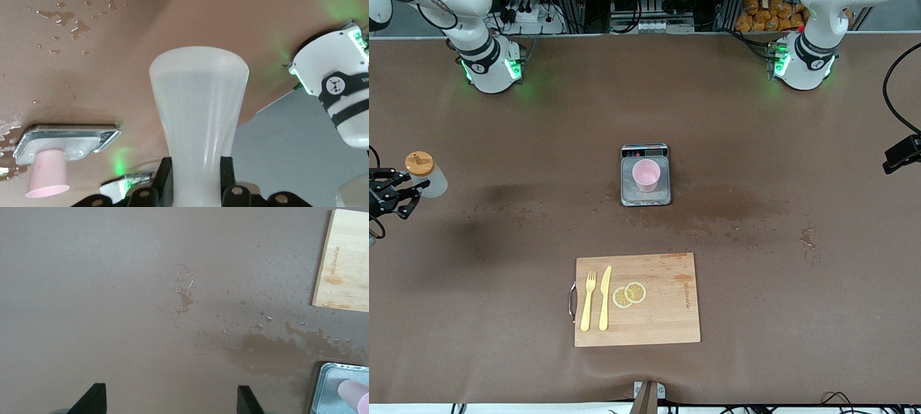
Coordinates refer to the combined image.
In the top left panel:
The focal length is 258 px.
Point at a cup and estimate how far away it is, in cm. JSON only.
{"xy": [48, 173], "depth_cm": 52.9}
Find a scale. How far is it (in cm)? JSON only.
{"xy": [80, 138], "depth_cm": 57.1}
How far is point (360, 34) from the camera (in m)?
0.597
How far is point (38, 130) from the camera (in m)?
0.517
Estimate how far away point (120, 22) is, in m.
0.368
